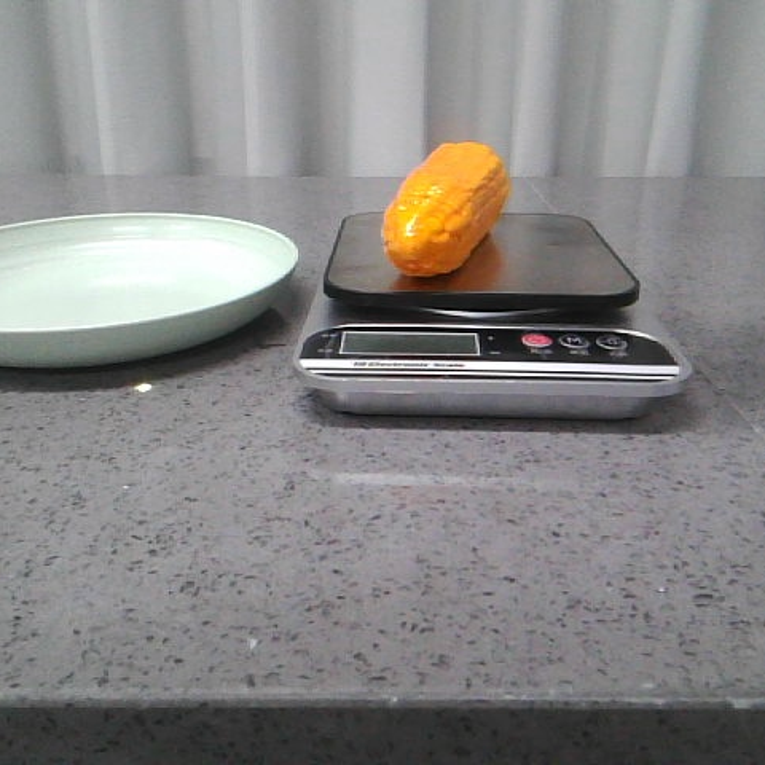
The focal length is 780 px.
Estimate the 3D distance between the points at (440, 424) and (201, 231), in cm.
25.0
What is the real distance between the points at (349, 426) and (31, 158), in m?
0.644
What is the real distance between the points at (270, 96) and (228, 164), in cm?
11.3
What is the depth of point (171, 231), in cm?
47.9
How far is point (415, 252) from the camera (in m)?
0.307
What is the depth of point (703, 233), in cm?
85.6
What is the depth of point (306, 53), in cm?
77.0
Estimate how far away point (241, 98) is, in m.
0.789
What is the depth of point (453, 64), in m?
0.800
